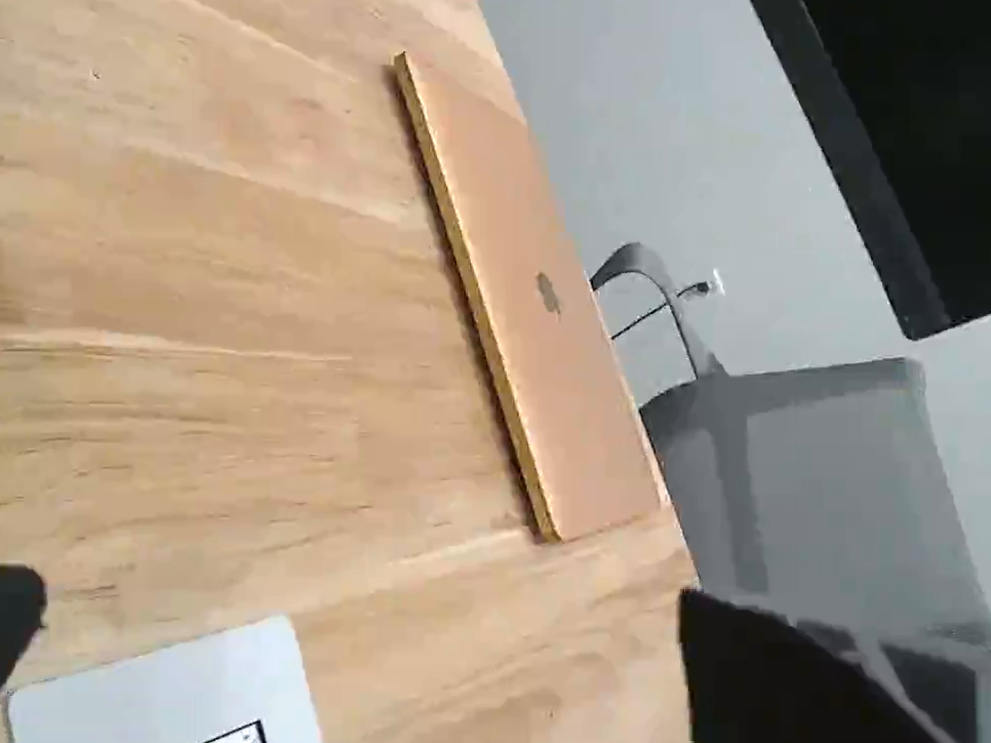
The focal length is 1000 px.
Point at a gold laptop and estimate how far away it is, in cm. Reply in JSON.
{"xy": [564, 399], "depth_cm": 60.7}
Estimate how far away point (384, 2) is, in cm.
64.5
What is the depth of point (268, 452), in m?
0.374
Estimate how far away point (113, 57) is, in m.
0.383
